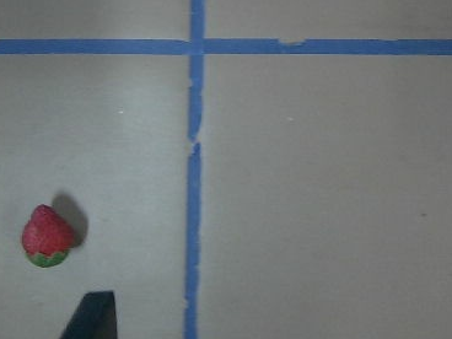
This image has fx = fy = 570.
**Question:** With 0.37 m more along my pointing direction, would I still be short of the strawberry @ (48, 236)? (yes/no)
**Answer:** no

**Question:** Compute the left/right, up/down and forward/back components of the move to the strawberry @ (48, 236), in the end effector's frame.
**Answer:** The fingertips will meet the strawberry @ (48, 236) after a gripper-frame move of 141 mm to the left, 55 mm down and 207 mm forward.

